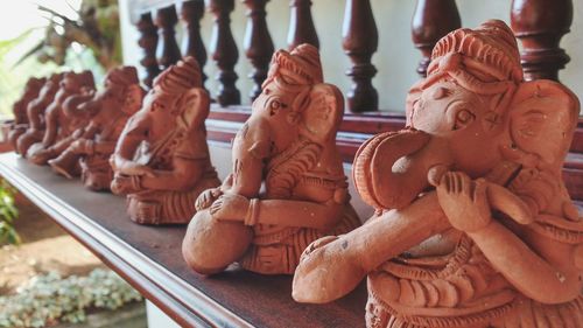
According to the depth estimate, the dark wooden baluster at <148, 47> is 114.3 cm from the camera.
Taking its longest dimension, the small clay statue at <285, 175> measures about 14.3 cm.
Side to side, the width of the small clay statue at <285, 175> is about 8.9 cm.
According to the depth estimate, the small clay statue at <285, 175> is 55.8 cm from the camera.
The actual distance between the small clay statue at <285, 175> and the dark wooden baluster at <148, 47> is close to 63.3 cm.
